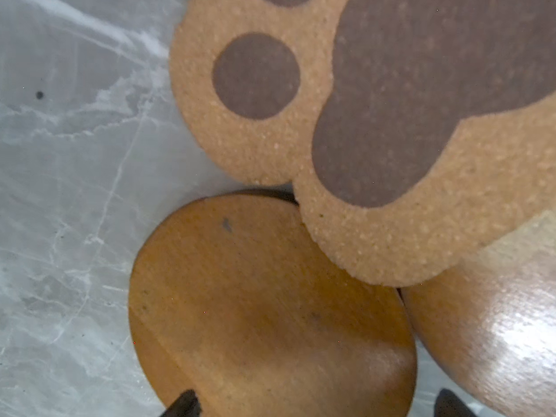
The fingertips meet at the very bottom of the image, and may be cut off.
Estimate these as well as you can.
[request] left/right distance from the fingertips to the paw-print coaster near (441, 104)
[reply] Probably 1.2 inches right.
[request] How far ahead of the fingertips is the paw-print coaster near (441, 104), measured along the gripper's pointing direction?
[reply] About 0.5 inches along the axis.
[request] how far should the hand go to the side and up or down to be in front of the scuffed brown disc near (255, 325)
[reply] I'd say 0.8 inches left and 0.6 inches up.
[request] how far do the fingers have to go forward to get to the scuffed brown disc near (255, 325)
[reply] I'd say 0.8 inches.
